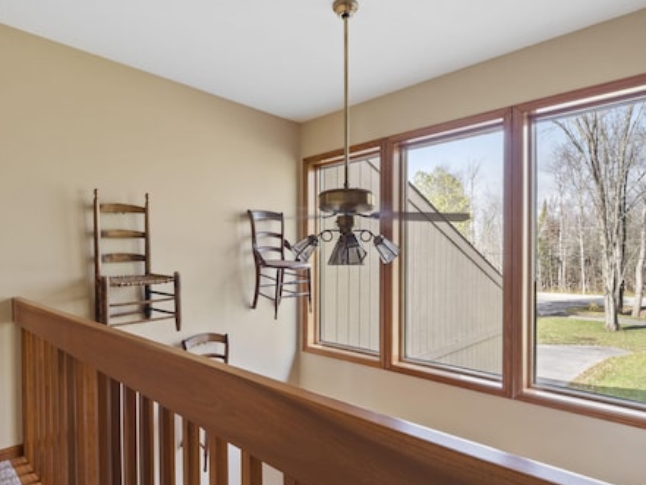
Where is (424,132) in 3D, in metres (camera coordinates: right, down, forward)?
(0.77, -0.83, 3.28)

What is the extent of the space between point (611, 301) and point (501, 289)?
632mm

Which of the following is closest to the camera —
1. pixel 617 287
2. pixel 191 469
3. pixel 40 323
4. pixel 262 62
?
pixel 191 469

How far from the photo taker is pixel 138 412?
137 centimetres

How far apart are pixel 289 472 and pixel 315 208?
3.45 m

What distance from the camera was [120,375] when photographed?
1308mm

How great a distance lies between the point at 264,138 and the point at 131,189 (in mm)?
1344

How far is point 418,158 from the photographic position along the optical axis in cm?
346

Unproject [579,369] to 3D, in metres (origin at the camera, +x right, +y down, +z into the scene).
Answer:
(1.58, 0.79, 2.56)

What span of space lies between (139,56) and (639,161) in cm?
315

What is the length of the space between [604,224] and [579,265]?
279 millimetres

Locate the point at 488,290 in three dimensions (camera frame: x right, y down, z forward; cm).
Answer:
(118, 35, 300)

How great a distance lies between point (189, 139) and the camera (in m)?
3.37

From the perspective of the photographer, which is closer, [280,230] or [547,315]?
[547,315]

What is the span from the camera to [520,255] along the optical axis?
2755 millimetres

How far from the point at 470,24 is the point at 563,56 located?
2.03 feet

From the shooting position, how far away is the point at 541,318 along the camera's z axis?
2743 mm

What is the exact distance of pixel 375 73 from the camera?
316 cm

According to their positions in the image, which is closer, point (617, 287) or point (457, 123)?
point (617, 287)

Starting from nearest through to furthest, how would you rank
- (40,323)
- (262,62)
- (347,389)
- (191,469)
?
(191,469) < (40,323) < (262,62) < (347,389)

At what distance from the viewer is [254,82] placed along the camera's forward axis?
3.32 m

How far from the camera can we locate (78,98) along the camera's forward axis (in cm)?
280
